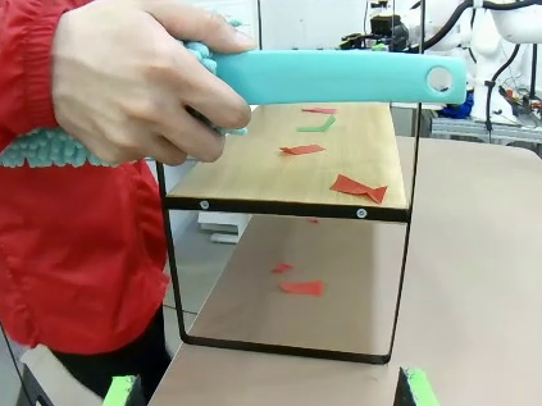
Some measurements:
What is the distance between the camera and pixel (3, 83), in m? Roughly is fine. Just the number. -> 0.23
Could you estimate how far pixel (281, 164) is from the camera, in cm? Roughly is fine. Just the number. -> 44
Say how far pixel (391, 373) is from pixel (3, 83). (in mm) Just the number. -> 387
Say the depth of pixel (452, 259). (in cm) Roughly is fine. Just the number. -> 58
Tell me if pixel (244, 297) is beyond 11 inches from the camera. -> Yes.
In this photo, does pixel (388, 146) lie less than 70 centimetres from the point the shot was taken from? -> Yes.
